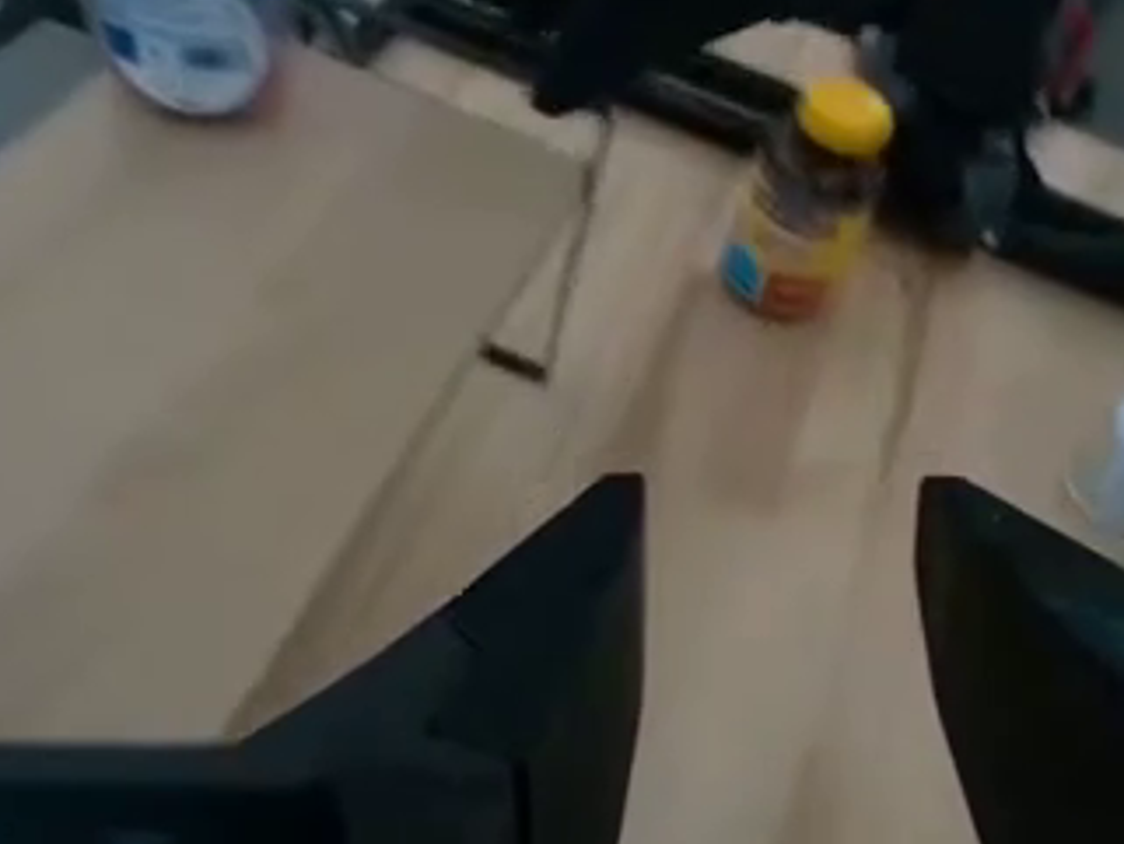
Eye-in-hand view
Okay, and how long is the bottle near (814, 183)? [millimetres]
Estimated 144 millimeters.

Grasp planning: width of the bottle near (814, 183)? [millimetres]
The bottle near (814, 183): about 70 millimeters.

